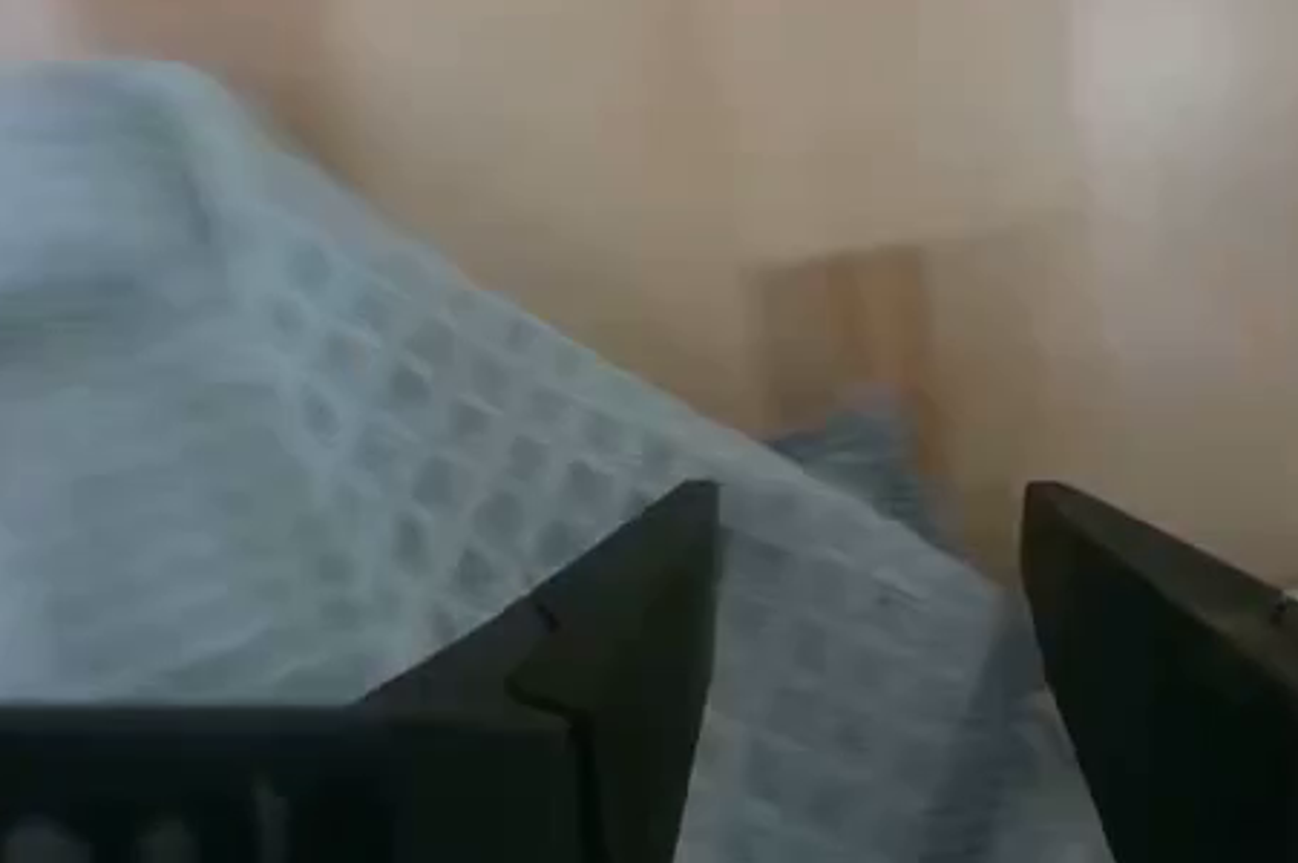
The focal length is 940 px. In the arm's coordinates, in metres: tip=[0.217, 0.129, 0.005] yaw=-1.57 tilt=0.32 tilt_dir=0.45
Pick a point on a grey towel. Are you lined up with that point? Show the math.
Grey towel: pixel (810, 553)
Going straight down, the gripper lands at: (874, 512)
Error right in the picture ≈ -0.007 m
Error up in the picture ≈ -0.004 m
Picture right, in the arm's axes = (cos(yaw), sin(yaw)) = (cos(-1.57), sin(-1.57)) = (0.001, -1.000)
Picture up, in the arm's axes = (-sin(yaw), cos(yaw)) = (1.000, 0.001)
Move = error right * picture right + error up * picture up = -0.007 * (0.001, -1.000) + (-0.004) * (1.000, 0.001) = (-0.004, 0.007) m
New position = tip + move = (0.217, 0.129) + (-0.004, 0.007) = (0.213, 0.136) m
Length of the move = sqrt((-0.004)^2 + 0.007^2) = 0.008 m
Lined up (within 0.02 m)? 0.008 < 0.02, so yes
